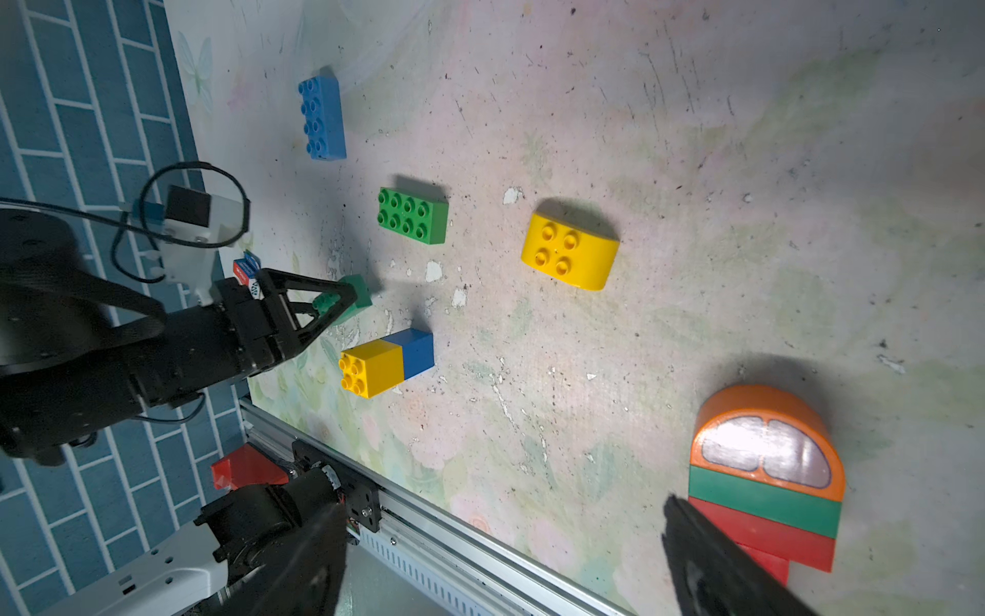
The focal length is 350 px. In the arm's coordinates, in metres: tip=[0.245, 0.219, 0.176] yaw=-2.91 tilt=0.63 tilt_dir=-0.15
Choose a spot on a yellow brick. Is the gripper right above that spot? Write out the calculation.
Yellow brick: pixel (572, 255)
Going straight down, the gripper lands at: (641, 348)
Gap right in the image ≈ -0.042 m
Gap up in the image ≈ 0.056 m
Image right, in the arm's axes = (cos(yaw), sin(yaw)) = (cos(-2.91), sin(-2.91)) = (-0.973, -0.230)
Image up, in the arm's axes = (-sin(yaw), cos(yaw)) = (0.230, -0.973)
Move = gap right × image right + gap up × image up = -0.042 × (-0.973, -0.230) + 0.056 × (0.230, -0.973) = (0.054, -0.045) m
New position = tip + move = (0.245, 0.219) + (0.054, -0.045) = (0.299, 0.174) m
Distance to move = √(0.054² + (-0.045)²) = 0.070 m
Lined up (within 0.02 m)? 0.070 ≥ 0.02, so no
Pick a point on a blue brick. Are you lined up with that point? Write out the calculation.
Blue brick: pixel (319, 88)
Going straight down, the gripper lands at: (641, 348)
Gap right in the image ≈ -0.297 m
Gap up in the image ≈ 0.188 m
Image right, in the arm's axes = (cos(yaw), sin(yaw)) = (cos(-2.91), sin(-2.91)) = (-0.973, -0.230)
Image up, in the arm's axes = (-sin(yaw), cos(yaw)) = (0.230, -0.973)
Move = gap right × image right + gap up × image up = -0.297 × (-0.973, -0.230) + 0.188 × (0.230, -0.973) = (0.332, -0.115) m
New position = tip + move = (0.245, 0.219) + (0.332, -0.115) = (0.577, 0.104) m
Distance to move = √(0.332² + (-0.115)²) = 0.351 m
Lined up (within 0.02 m)? 0.351 ≥ 0.02, so no
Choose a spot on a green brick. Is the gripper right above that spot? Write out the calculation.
Green brick: pixel (798, 509)
Going straight down, the gripper lands at: (641, 348)
Gap right in the image ≈ 0.086 m
Gap up in the image ≈ -0.055 m
Image right, in the arm's axes = (cos(yaw), sin(yaw)) = (cos(-2.91), sin(-2.91)) = (-0.973, -0.230)
Image up, in the arm's axes = (-sin(yaw), cos(yaw)) = (0.230, -0.973)
Move = gap right × image right + gap up × image up = 0.086 × (-0.973, -0.230) + (-0.055) × (0.230, -0.973) = (-0.096, 0.034) m
New position = tip + move = (0.245, 0.219) + (-0.096, 0.034) = (0.149, 0.253) m
Distance to move = √((-0.096)² + 0.034²) = 0.102 m
Lined up (within 0.02 m)? 0.102 ≥ 0.02, so no
